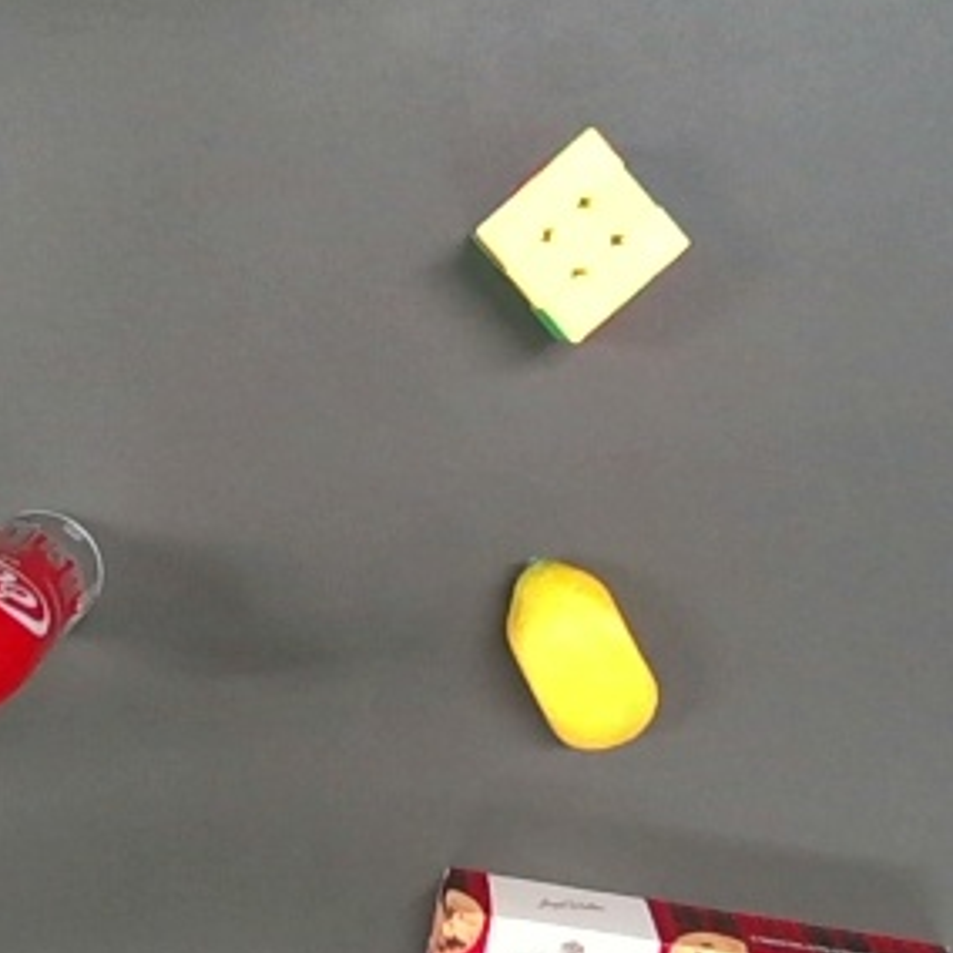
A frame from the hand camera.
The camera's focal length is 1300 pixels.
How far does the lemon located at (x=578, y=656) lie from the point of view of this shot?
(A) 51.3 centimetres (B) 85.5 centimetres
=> A
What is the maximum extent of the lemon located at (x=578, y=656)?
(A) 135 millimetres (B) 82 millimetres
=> B
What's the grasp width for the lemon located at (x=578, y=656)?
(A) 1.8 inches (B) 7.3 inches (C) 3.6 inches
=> A
